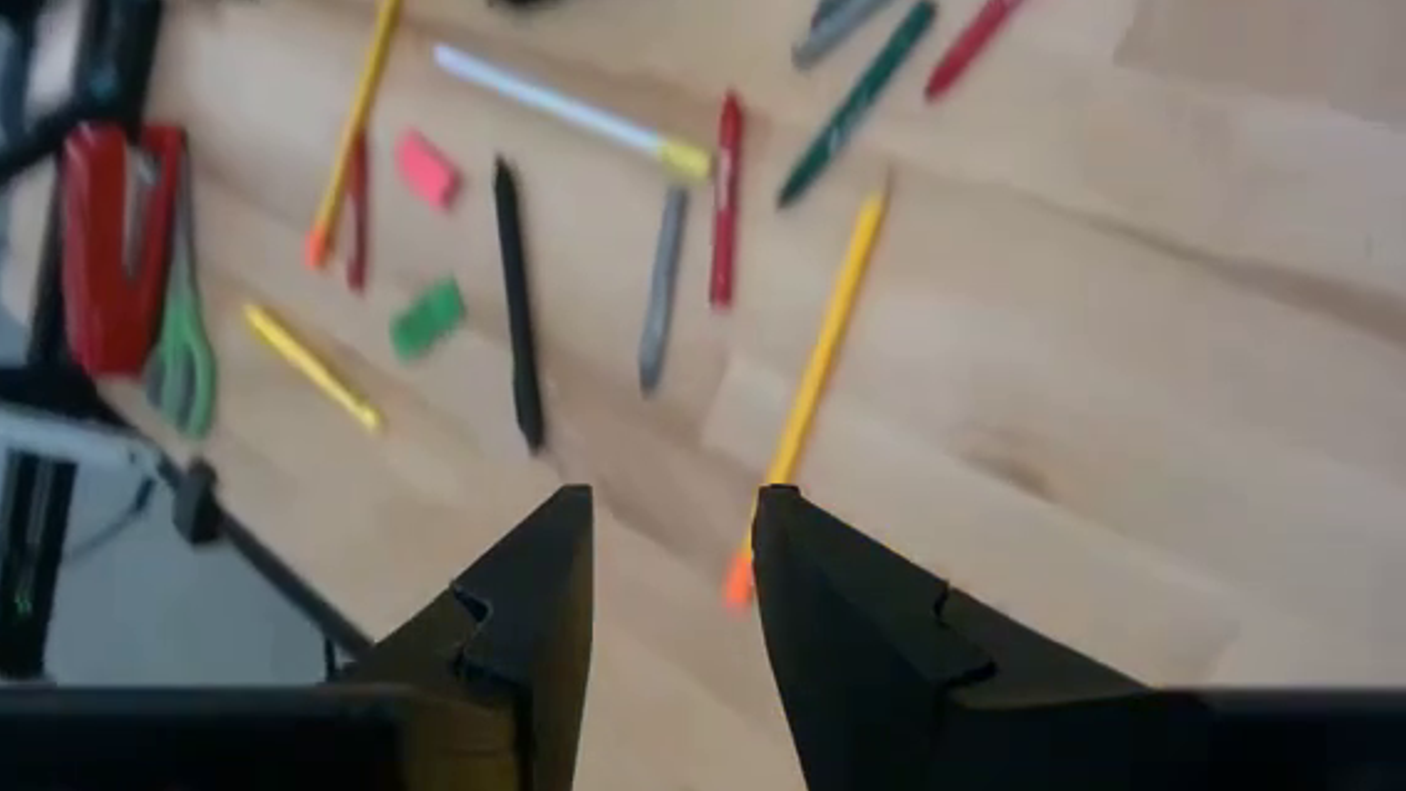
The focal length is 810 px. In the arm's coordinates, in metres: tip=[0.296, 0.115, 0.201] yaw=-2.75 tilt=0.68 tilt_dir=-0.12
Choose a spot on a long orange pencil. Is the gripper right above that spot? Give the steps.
Long orange pencil: at (817, 375)
Where the gripper would land: (981, 411)
Gap right in the image ≈ -0.059 m
Gap up in the image ≈ 0.011 m
Image right, in the arm's axes = (cos(yaw), sin(yaw)) = (cos(-2.75), sin(-2.75)) = (-0.924, -0.382)
Image up, in the arm's axes = (-sin(yaw), cos(yaw)) = (0.382, -0.924)
Move = gap right × image right + gap up × image up = -0.059 × (-0.924, -0.382) + 0.011 × (0.382, -0.924) = (0.059, 0.012) m
Target = tip + move = (0.296, 0.115) + (0.059, 0.012) = (0.355, 0.127) m
Distance to move = √(0.059² + 0.012²) = 0.060 m
Lined up (within 0.02 m)? 0.060 ≥ 0.02, so no
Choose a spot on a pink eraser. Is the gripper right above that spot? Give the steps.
Pink eraser: at (427, 169)
Where the gripper would land: (981, 411)
Gap right in the image ≈ -0.269 m
Gap up in the image ≈ 0.114 m
Image right, in the arm's axes = (cos(yaw), sin(yaw)) = (cos(-2.75), sin(-2.75)) = (-0.924, -0.382)
Image up, in the arm's axes = (-sin(yaw), cos(yaw)) = (0.382, -0.924)
Move = gap right × image right + gap up × image up = -0.269 × (-0.924, -0.382) + 0.114 × (0.382, -0.924) = (0.292, -0.003) m
Target = tip + move = (0.296, 0.115) + (0.292, -0.003) = (0.588, 0.112) m
Distance to move = √(0.292² + (-0.003)²) = 0.292 m
Lined up (within 0.02 m)? 0.292 ≥ 0.02, so no
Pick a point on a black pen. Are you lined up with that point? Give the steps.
Black pen: at (519, 301)
Where the gripper would land: (981, 411)
Gap right in the image ≈ -0.206 m
Gap up in the image ≈ 0.043 m
Image right, in the arm's axes = (cos(yaw), sin(yaw)) = (cos(-2.75), sin(-2.75)) = (-0.924, -0.382)
Image up, in the arm's axes = (-sin(yaw), cos(yaw)) = (0.382, -0.924)
Move = gap right × image right + gap up × image up = -0.206 × (-0.924, -0.382) + 0.043 × (0.382, -0.924) = (0.207, 0.039) m
Target = tip + move = (0.296, 0.115) + (0.207, 0.039) = (0.503, 0.154) m
Distance to move = √(0.207² + 0.039²) = 0.211 m
Lined up (within 0.02 m)? 0.211 ≥ 0.02, so no
